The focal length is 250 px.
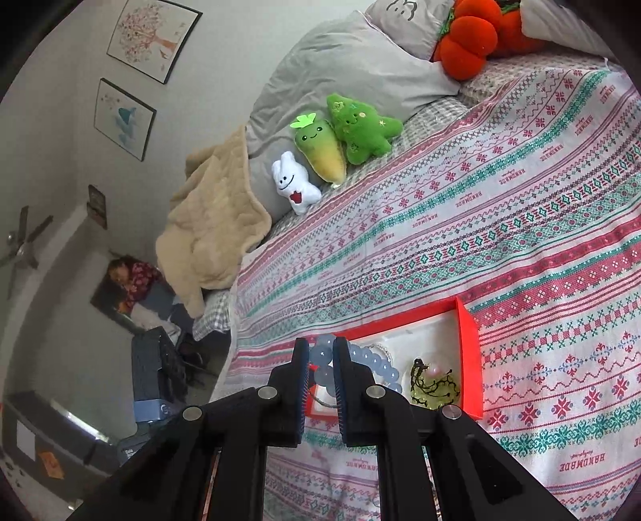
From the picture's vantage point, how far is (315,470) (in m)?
0.237

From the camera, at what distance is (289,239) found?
0.578 meters

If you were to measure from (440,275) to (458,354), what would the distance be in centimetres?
10.8

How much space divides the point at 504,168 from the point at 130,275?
1.986 m

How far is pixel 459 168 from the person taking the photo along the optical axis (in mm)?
278

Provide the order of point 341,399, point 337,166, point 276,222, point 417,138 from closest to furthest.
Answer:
point 341,399
point 417,138
point 337,166
point 276,222

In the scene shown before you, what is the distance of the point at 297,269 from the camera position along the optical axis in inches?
20.85

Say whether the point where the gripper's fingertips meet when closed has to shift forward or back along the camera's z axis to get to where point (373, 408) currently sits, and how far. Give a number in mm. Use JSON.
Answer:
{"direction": "back", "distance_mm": 56}

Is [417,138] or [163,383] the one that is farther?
[417,138]

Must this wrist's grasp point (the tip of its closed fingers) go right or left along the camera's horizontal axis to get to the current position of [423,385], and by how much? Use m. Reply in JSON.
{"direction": "right", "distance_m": 0.079}

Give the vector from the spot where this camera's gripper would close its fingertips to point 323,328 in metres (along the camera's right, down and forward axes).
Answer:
(0.001, 0.032, 0.236)

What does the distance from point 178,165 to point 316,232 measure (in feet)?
4.659

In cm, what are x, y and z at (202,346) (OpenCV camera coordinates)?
(-95.6, 51.5, 176.0)

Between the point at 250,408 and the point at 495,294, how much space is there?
0.222 m

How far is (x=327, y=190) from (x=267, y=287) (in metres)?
0.311

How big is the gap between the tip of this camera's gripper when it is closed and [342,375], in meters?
0.039

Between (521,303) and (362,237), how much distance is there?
0.899 ft

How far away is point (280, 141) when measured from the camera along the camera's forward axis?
0.689 metres

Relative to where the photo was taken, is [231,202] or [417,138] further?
[231,202]

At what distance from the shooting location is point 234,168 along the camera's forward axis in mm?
842

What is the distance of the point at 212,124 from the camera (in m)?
1.086

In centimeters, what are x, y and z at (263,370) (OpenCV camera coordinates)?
(-11.0, 16.6, 43.5)

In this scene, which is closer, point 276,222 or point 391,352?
point 391,352

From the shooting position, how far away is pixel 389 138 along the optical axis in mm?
507

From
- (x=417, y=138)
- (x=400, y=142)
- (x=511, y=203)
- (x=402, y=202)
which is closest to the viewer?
(x=511, y=203)

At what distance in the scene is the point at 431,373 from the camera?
0.174m

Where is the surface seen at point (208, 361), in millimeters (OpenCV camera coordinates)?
(-902, 626, 1740)
